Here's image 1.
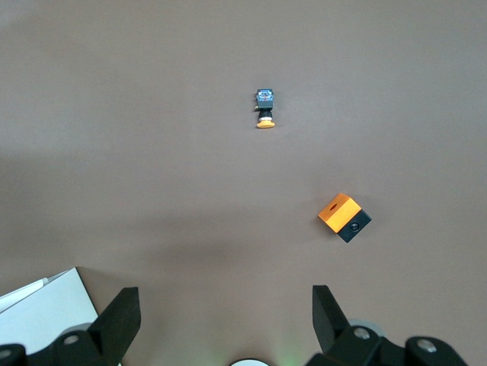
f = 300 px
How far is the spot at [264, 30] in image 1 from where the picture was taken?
63.4 cm.
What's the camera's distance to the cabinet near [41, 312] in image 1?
55.8 cm.
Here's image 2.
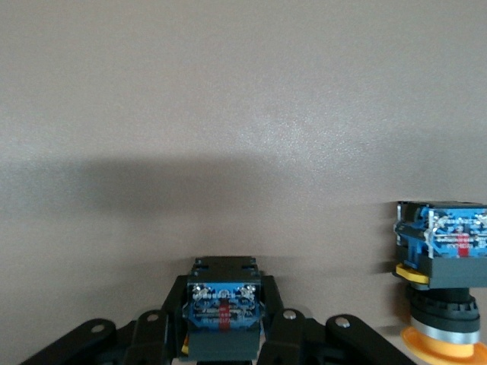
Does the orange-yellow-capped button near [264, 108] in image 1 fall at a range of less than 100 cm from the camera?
Yes.
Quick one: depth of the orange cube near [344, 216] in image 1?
59.7 cm.
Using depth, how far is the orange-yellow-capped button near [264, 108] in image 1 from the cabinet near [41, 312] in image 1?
59.6 cm.
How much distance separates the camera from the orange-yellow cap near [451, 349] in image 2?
14.1 cm.
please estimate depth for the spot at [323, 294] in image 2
16.3 cm.
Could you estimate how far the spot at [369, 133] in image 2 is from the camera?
15.8 cm.
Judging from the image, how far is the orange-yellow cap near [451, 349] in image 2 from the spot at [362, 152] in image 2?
10.5 cm.
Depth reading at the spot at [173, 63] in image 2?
15.0 cm.
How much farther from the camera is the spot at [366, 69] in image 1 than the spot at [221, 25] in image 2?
48.7 cm.
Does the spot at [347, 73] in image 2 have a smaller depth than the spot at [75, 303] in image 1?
Yes.
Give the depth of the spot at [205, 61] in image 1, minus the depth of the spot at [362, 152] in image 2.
48.7 cm.
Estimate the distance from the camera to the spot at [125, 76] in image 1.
65.3 cm.
